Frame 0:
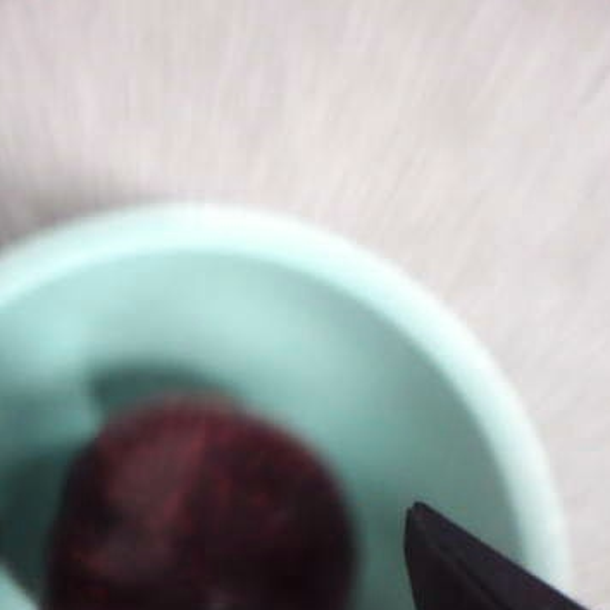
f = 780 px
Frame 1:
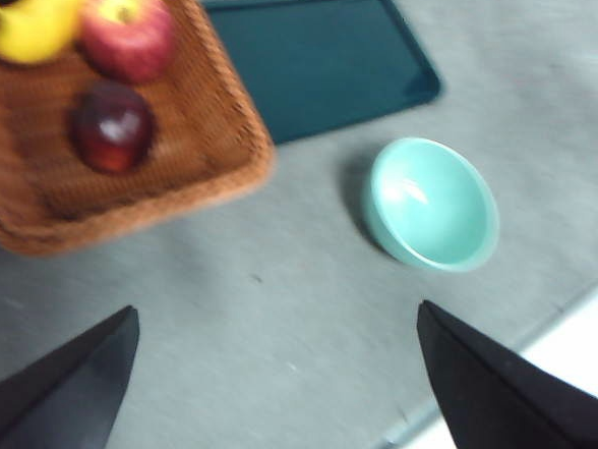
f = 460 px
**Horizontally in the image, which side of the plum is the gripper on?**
Right

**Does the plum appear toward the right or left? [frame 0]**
Left

